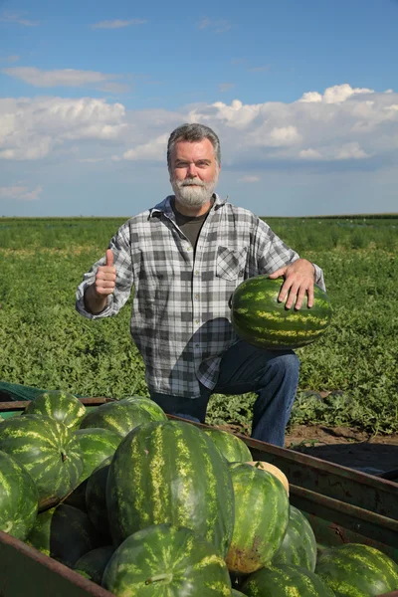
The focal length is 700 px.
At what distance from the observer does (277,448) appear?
3.10m

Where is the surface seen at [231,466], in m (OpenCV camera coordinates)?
(0.11, 0.58, 2.43)

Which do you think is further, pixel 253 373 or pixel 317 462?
pixel 253 373

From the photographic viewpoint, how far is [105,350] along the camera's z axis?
9031mm

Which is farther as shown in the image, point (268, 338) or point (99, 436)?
point (268, 338)

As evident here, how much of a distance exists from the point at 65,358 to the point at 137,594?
7219 mm

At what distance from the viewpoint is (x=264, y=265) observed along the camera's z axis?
4.89 meters

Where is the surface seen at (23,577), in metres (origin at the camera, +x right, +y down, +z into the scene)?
(-0.48, 0.76, 1.90)

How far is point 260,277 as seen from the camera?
4.19 meters

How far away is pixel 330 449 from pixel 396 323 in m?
4.81

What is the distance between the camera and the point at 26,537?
2.24 m

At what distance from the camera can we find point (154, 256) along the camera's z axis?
16.0 ft

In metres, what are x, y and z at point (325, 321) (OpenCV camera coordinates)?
(0.76, 0.14, 4.19)

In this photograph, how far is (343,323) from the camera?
10.5 m

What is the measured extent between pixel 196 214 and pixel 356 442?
2.72 meters

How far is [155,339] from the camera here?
4.88 m

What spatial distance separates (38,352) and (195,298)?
15.9ft

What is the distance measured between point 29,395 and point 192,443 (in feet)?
9.60

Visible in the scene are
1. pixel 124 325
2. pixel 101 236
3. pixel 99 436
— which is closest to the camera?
pixel 99 436

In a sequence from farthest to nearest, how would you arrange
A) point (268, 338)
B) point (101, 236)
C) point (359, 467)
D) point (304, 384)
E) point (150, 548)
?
point (101, 236) > point (304, 384) > point (359, 467) > point (268, 338) > point (150, 548)

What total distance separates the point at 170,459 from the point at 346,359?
6.64 metres

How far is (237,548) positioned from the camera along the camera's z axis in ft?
7.11

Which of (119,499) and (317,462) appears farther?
(317,462)
